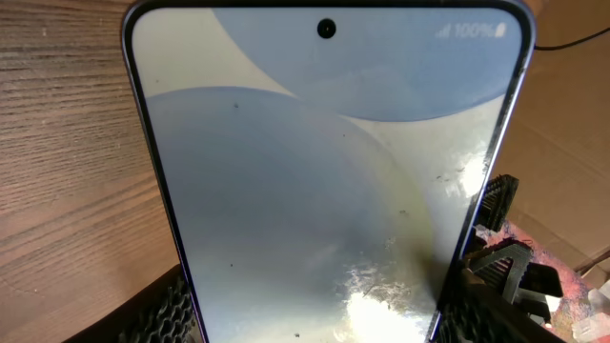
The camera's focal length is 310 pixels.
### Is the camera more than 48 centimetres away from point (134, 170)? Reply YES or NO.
NO

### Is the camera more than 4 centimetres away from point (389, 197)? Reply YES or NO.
YES

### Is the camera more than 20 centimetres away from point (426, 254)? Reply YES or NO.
NO

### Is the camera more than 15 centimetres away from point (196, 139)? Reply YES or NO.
NO

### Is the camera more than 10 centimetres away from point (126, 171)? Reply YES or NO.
YES

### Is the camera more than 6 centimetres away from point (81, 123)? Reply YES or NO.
YES

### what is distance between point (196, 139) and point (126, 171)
15.7 centimetres

